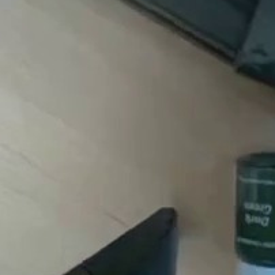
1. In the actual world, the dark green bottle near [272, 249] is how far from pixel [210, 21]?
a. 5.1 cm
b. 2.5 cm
a. 5.1 cm
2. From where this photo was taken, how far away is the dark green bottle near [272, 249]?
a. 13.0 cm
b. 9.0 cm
b. 9.0 cm
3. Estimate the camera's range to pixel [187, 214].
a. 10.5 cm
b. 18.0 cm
a. 10.5 cm
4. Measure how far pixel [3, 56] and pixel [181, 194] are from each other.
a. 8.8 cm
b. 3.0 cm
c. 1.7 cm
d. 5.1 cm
d. 5.1 cm
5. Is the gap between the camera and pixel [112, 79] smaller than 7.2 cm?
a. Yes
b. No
b. No
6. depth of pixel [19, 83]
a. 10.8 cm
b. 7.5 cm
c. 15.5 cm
a. 10.8 cm
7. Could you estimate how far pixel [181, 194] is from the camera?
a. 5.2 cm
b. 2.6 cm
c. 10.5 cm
c. 10.5 cm
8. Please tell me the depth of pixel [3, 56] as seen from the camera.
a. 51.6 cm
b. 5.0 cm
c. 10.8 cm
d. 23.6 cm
c. 10.8 cm
